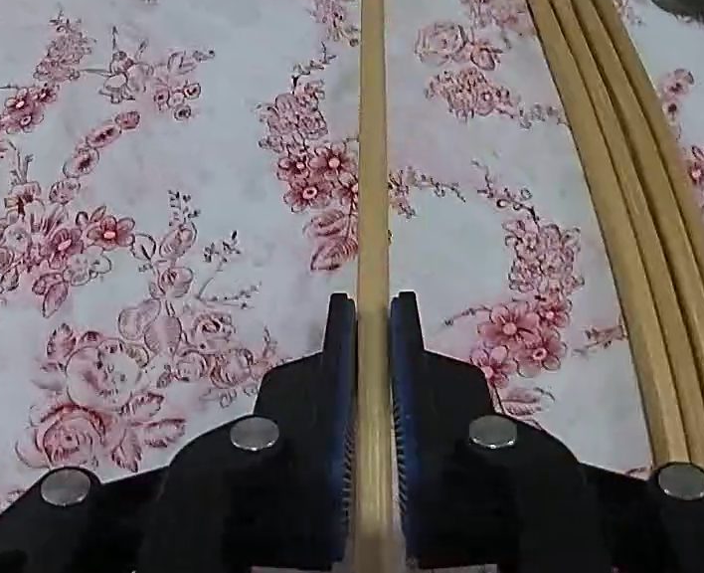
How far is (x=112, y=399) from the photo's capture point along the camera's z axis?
126 millimetres

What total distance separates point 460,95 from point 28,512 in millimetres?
148

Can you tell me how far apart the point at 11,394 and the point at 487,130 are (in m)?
0.14

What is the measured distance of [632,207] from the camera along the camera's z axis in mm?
149

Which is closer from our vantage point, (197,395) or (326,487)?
(326,487)

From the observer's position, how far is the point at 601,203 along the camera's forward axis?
150 millimetres

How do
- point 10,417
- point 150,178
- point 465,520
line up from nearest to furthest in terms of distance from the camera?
point 465,520 < point 10,417 < point 150,178

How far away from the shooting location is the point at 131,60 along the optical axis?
166 mm

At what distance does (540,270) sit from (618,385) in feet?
0.11

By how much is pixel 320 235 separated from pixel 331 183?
0.01m

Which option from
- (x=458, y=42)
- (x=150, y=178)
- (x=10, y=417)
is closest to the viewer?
(x=10, y=417)

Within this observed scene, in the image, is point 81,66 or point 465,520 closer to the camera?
point 465,520

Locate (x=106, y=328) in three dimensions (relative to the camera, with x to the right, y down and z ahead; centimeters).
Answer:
(-5.5, 1.1, 13.2)

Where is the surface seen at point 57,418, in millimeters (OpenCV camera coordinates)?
(-64, 32, 123)

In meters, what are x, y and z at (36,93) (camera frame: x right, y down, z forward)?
(-0.095, -0.053, 0.159)

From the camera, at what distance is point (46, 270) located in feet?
0.45

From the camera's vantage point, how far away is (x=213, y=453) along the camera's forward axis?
0.07 metres

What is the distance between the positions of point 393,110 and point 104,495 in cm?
12.5

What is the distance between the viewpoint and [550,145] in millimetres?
158

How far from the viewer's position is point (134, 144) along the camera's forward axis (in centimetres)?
15.3

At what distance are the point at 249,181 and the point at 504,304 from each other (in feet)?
0.23

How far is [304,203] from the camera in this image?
14.8 cm

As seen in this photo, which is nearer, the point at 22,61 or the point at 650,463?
the point at 650,463
